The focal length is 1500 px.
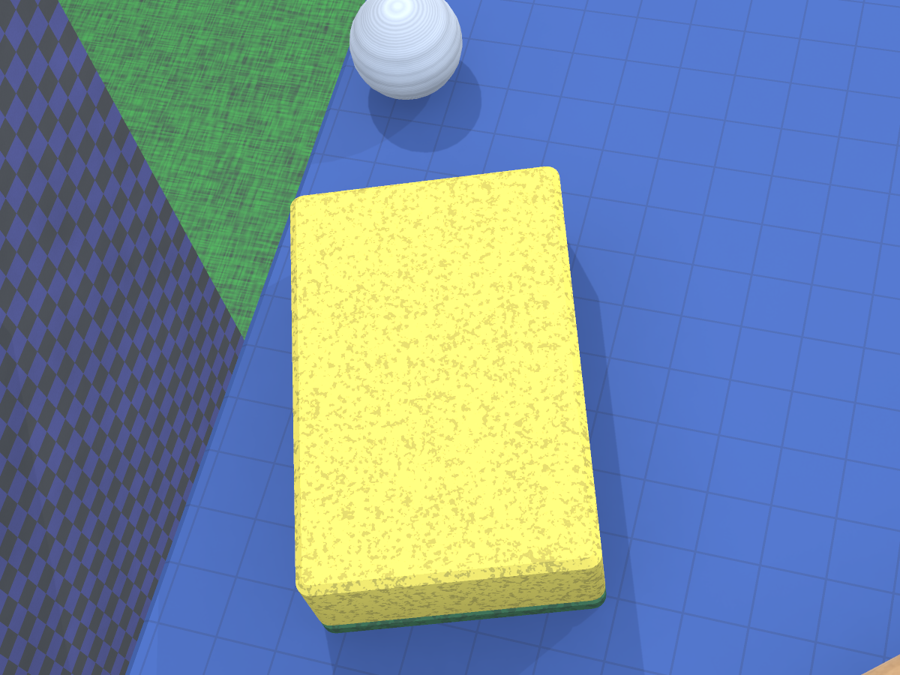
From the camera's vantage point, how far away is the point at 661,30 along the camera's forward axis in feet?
1.489

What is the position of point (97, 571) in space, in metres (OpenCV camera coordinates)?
(-0.208, 0.138, 0.885)

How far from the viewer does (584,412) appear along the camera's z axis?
0.365 m

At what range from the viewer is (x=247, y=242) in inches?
45.99

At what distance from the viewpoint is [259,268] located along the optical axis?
1.156 m

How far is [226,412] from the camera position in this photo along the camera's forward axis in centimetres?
41.4

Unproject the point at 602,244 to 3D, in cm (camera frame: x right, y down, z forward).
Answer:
(4.3, -2.6, 42.3)

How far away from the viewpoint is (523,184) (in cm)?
39.4

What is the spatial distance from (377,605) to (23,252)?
1.425 feet

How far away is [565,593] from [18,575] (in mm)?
503

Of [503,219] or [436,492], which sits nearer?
[436,492]

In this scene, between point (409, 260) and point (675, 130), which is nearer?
point (409, 260)

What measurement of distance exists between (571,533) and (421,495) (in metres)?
0.037

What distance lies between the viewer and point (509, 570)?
34.8cm

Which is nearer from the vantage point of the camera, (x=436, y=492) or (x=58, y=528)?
(x=436, y=492)

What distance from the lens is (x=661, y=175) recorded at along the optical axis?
1.414 feet

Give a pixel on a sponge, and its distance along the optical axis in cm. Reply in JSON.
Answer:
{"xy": [439, 405], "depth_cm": 36.8}

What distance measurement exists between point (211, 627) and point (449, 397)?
8.7 centimetres
